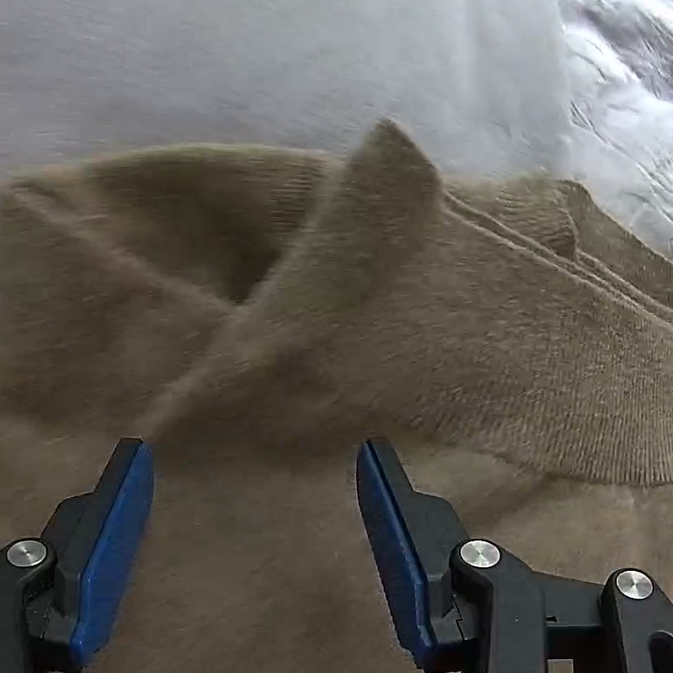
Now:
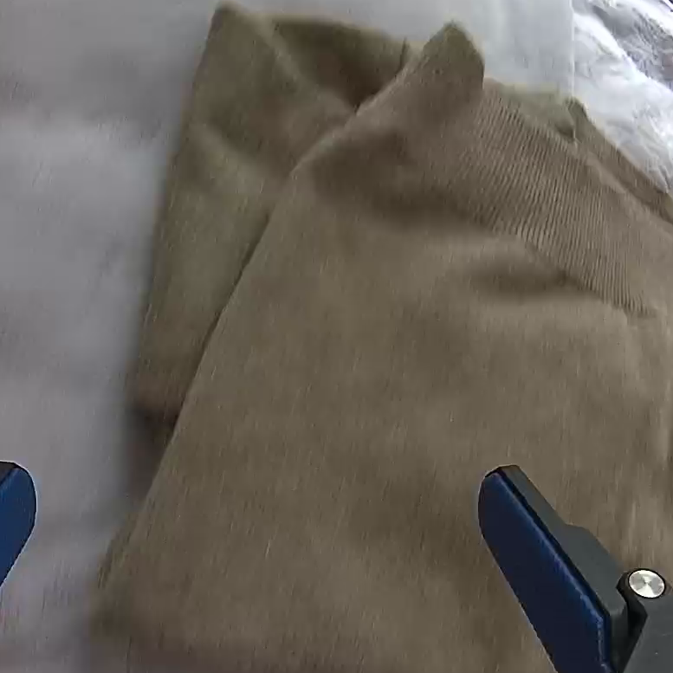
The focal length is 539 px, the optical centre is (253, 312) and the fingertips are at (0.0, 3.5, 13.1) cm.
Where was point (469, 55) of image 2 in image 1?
[413, 170]
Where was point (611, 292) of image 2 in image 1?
[616, 470]
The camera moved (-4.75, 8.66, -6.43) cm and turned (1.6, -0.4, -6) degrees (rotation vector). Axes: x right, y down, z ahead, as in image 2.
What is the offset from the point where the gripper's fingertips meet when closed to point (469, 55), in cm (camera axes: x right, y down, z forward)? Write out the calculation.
Same point in image 1: (413, 170)
Lens distortion: too large to triangulate
Estimated depth ≈ 21.8 cm
Right of the camera ≈ 10.2 cm
Down from the camera ≈ -12.1 cm
Offset = (right, down, depth) - fingertips = (10.2, -12.1, 21.8) - (0.0, 3.5, 13.1) = (10.2, -15.6, 8.7) cm
If I closed now, would that point be between the fingertips? no
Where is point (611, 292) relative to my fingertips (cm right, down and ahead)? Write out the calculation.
Same point in image 1: (616, 470)
Lens distortion: too large to triangulate
Estimated depth ≈ 22.7 cm
Right of the camera ≈ 18.0 cm
Down from the camera ≈ -1.0 cm
Offset = (right, down, depth) - fingertips = (18.0, -1.0, 22.7) - (0.0, 3.5, 13.1) = (18.0, -4.5, 9.6) cm
If I closed now, would that point be between the fingertips? no
